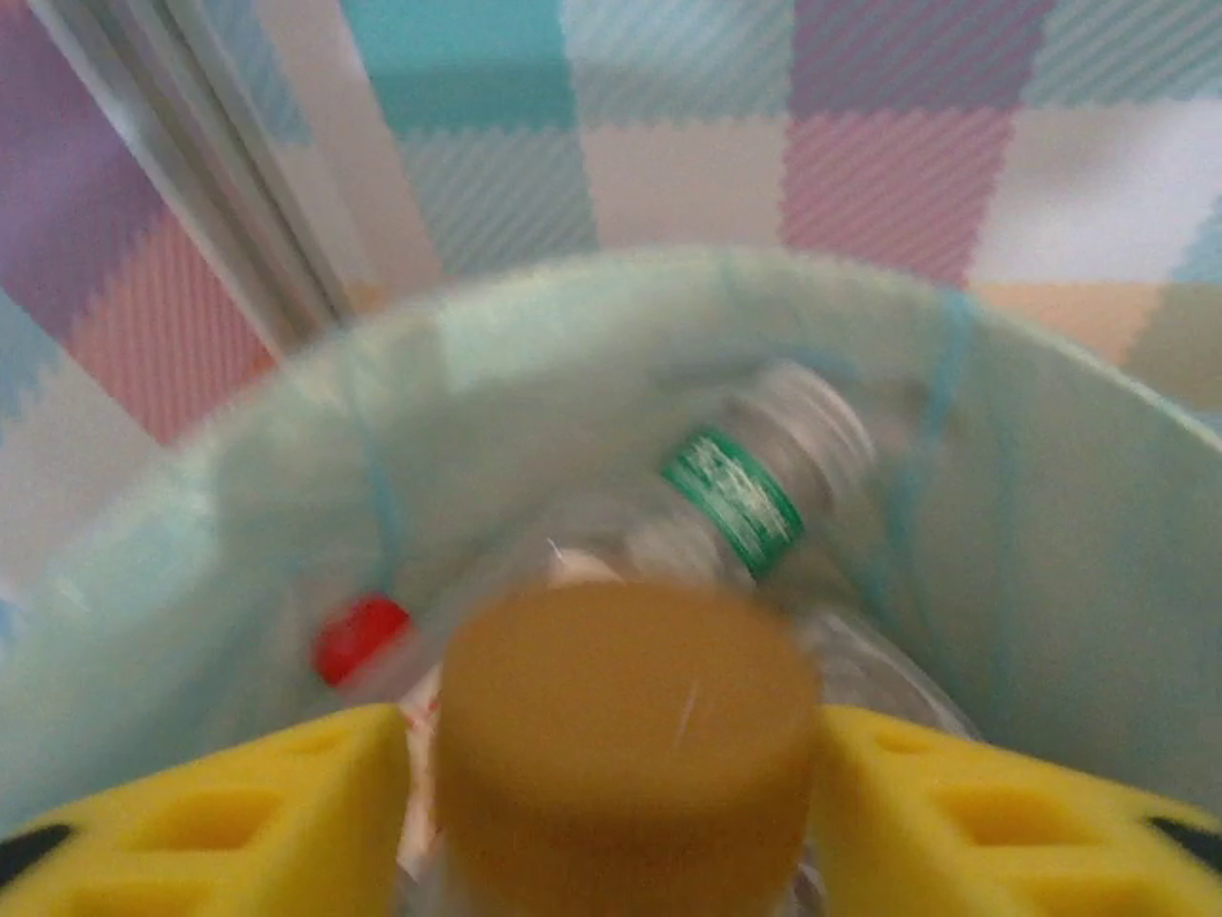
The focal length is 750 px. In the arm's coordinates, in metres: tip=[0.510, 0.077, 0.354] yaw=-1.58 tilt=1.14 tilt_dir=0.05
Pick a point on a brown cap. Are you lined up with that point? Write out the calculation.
Brown cap: pixel (621, 738)
Where the gripper would land if lowered vertically: (606, 744)
Error right in the image ≈ 0.003 m
Error up in the image ≈ -0.004 m
Image right, in the arm's axes = (cos(yaw), sin(yaw)) = (cos(-1.58), sin(-1.58)) = (-0.009, -1.000)
Image up, in the arm's axes = (-sin(yaw), cos(yaw)) = (1.000, -0.009)
Move = error right × image right + error up × image up = 0.003 × (-0.009, -1.000) + (-0.004) × (1.000, -0.009) = (-0.004, -0.003) m
New position = tip + move = (0.510, 0.077) + (-0.004, -0.003) = (0.506, 0.074) m
Distance to move = √((-0.004)² + (-0.003)²) = 0.005 m
Lined up (within 0.02 m)? 0.005 < 0.02, so yes
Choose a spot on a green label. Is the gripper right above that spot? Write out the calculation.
Green label: pixel (737, 499)
Where the gripper would land if lowered vertically: (606, 744)
Error right in the image ≈ 0.028 m
Error up in the image ≈ 0.090 m
Image right, in the arm's axes = (cos(yaw), sin(yaw)) = (cos(-1.58), sin(-1.58)) = (-0.009, -1.000)
Image up, in the arm's axes = (-sin(yaw), cos(yaw)) = (1.000, -0.009)
Move = error right × image right + error up × image up = 0.028 × (-0.009, -1.000) + 0.090 × (1.000, -0.009) = (0.090, -0.029) m
New position = tip + move = (0.510, 0.077) + (0.090, -0.029) = (0.600, 0.048) m
Distance to move = √(0.090² + (-0.029)²) = 0.095 m
Lined up (within 0.02 m)? 0.095 ≥ 0.02, so no
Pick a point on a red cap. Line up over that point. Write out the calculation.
Red cap: pixel (359, 637)
Where the gripper would land if lowered vertically: (606, 744)
Error right in the image ≈ -0.085 m
Error up in the image ≈ 0.068 m
Image right, in the arm's axes = (cos(yaw), sin(yaw)) = (cos(-1.58), sin(-1.58)) = (-0.009, -1.000)
Image up, in the arm's axes = (-sin(yaw), cos(yaw)) = (1.000, -0.009)
Move = error right × image right + error up × image up = -0.085 × (-0.009, -1.000) + 0.068 × (1.000, -0.009) = (0.069, 0.084) m
New position = tip + move = (0.510, 0.077) + (0.069, 0.084) = (0.579, 0.161) m
Distance to move = √(0.069² + 0.084²) = 0.109 m
Lined up already (within 0.02 m)? 0.109 ≥ 0.02, so no
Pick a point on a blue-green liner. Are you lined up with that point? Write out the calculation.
Blue-green liner: pixel (1070, 574)
Where the gripper would land if lowered vertically: (606, 744)
Error right in the image ≈ 0.100 m
Error up in the image ≈ 0.057 m
Image right, in the arm's axes = (cos(yaw), sin(yaw)) = (cos(-1.58), sin(-1.58)) = (-0.009, -1.000)
Image up, in the arm's axes = (-sin(yaw), cos(yaw)) = (1.000, -0.009)
Move = error right × image right + error up × image up = 0.100 × (-0.009, -1.000) + 0.057 × (1.000, -0.009) = (0.056, -0.101) m
New position = tip + move = (0.510, 0.077) + (0.056, -0.101) = (0.566, -0.024) m
Distance to move = √(0.056² + (-0.101)²) = 0.115 m
Lined up (within 0.02 m)? 0.115 ≥ 0.02, so no
